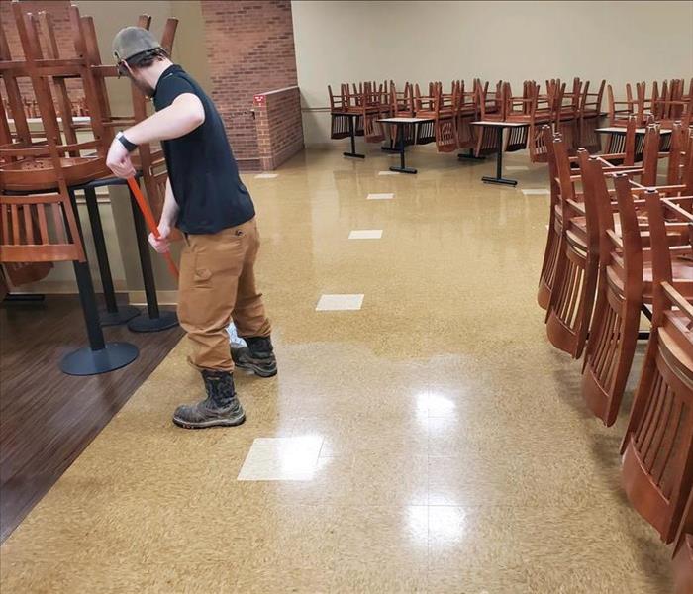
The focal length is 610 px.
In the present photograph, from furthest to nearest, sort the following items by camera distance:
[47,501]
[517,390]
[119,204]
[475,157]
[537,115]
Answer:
[475,157], [537,115], [119,204], [517,390], [47,501]

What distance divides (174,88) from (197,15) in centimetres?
160

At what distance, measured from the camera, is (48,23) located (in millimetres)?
2727

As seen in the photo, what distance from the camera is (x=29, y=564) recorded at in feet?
5.57

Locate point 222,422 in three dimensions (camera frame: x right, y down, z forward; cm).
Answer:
(-46, 47, 229)

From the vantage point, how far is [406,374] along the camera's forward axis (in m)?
2.60

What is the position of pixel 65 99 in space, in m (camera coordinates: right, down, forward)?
(-1.37, -0.97, 3.00)

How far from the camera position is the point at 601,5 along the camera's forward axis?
7.85m

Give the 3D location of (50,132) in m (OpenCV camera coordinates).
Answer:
(-1.13, -0.63, 2.35)

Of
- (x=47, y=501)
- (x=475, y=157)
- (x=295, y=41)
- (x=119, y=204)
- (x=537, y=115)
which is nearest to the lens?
(x=47, y=501)

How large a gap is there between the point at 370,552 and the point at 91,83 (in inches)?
84.3

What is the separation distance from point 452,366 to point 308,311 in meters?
0.98

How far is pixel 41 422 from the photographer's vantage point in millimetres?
2424

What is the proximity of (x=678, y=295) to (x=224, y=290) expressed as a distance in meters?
1.41

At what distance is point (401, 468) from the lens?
1995 millimetres

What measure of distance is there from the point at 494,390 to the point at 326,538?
3.29 ft

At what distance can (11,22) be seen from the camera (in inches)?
425

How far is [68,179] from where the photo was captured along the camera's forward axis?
2551 millimetres

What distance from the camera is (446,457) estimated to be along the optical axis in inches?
80.4

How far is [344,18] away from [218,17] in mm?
2661

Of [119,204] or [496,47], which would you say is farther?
[496,47]

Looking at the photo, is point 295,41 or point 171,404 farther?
point 295,41

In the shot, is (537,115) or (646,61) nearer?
(537,115)
